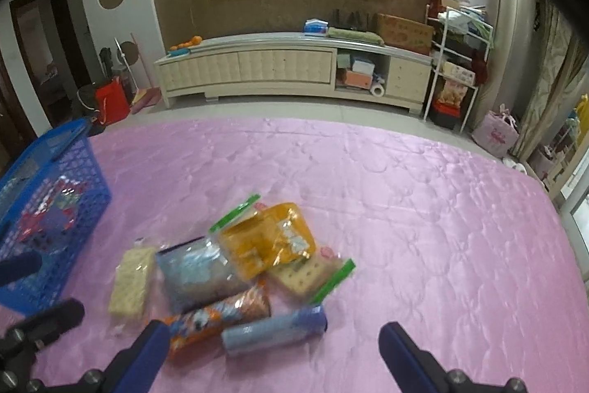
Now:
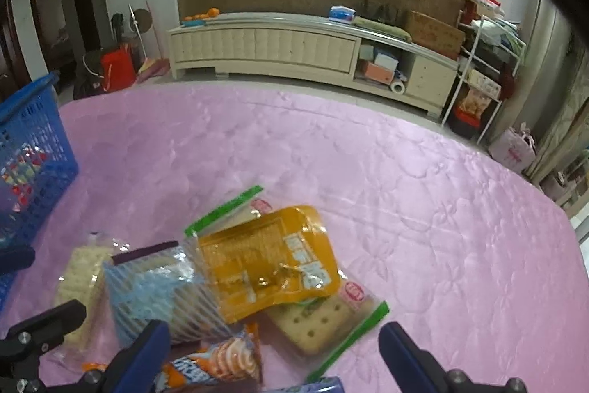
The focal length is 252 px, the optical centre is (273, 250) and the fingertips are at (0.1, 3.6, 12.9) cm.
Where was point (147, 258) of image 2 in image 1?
[185, 248]
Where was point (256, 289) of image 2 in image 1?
[262, 258]
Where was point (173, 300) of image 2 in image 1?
[209, 270]
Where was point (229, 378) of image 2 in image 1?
[249, 312]
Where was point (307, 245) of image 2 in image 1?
[292, 226]
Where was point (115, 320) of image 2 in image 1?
[168, 290]
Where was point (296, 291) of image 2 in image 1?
[287, 256]
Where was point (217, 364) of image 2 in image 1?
[240, 304]
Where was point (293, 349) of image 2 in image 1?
[290, 294]
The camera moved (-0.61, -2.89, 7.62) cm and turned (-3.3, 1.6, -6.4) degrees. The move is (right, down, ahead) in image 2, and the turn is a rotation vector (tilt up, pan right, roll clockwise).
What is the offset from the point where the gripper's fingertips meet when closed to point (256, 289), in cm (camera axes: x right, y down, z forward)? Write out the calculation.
Match in image 1: (262, 258)
Lens distortion: small
With the camera's turn undone = (262, 258) rotated by (3.3, -1.6, 6.4) degrees = (255, 242)
Disparity in y = 242 − 289 = -47 px
Pixels from centre = 242 − 250 = -8 px
Depth = (focal length × move down − pixels from centre × move ahead) ÷ disparity = (252 × (-2.89) − (-8) × 7.62) ÷ (-47) = (-728.28 − (-60.96)) ÷ (-47) = -667.32 ÷ (-47) = 14.2 cm
Right of the camera = (x − centre x) × depth ÷ focal length = (256 − 273) × 14.2 ÷ 252 = -1.0 cm
Down from the camera = (y − centre y) × depth ÷ focal length = (289 − 250) × 14.2 ÷ 252 = 2.2 cm
From the fingertips = (right, down, depth) − fingertips = (-1.0, 2.2, 14.2) − (0.1, 3.6, 12.9) = (-1.1, -1.4, 1.3) cm
If I closed now, would that point be between the fingertips? no
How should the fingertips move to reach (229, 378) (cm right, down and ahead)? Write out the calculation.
Match in image 1: (249, 312)
Lens distortion: too large to triangulate
Depth by eye ≈ 11.3 cm
Right of the camera ≈ -2.2 cm
Down from the camera ≈ 6.4 cm
From the fingertips = (right, down, depth) − fingertips = (-2.2, 6.4, 11.3) − (0.1, 3.6, 12.9) = (-2.3, 2.8, -1.6) cm
If I closed now, would that point be between the fingertips? no
